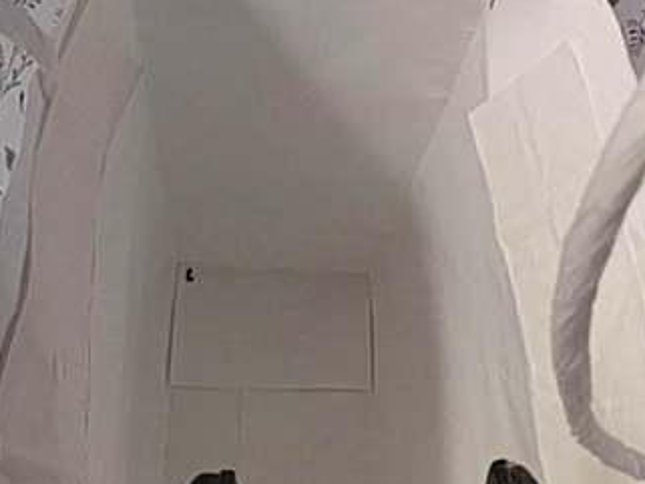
(1) Depth reading at pixel column 47, row 13?
1) 16.2 centimetres
2) 75.0 centimetres
3) 27.0 centimetres
4) 45.0 centimetres
Solution: 4
(2) Between pixel column 541, row 250 and pixel column 282, row 123, what's closest to the camera?
1) pixel column 541, row 250
2) pixel column 282, row 123
Solution: 1
(3) What is the depth value of pixel column 330, row 149?
1) 58.3 centimetres
2) 27.2 centimetres
Solution: 2
(4) Pixel column 633, row 11: more than 29 centimetres from the lens or not?
1) No
2) Yes
Solution: 2
